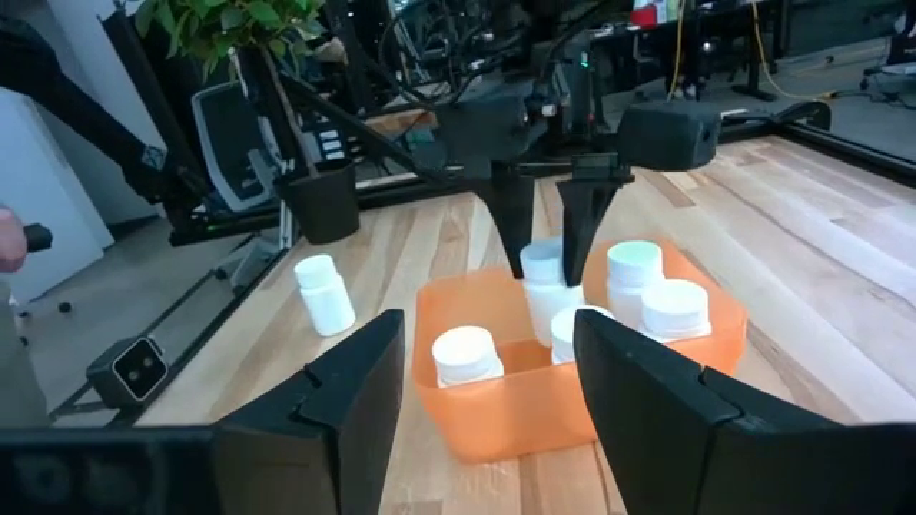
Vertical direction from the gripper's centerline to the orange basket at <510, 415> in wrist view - down
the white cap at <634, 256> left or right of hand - right
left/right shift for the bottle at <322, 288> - left 13.4 cm
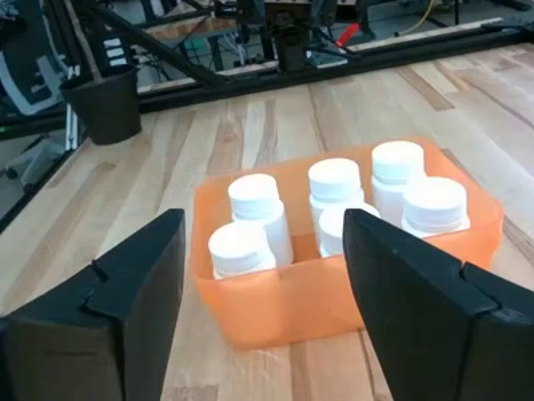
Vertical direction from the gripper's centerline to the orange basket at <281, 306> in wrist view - down
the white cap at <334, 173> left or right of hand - right
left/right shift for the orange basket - right 1.7 cm
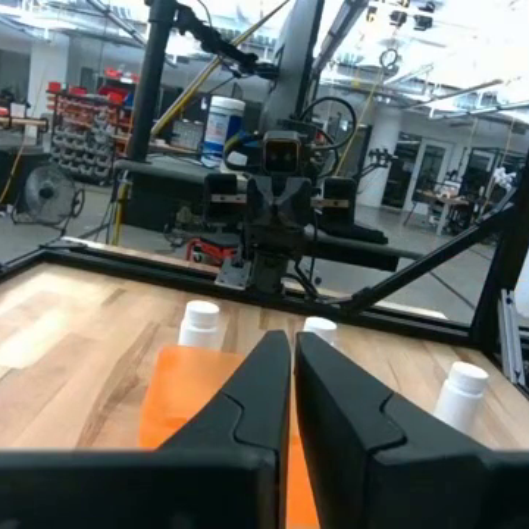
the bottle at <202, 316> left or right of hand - left
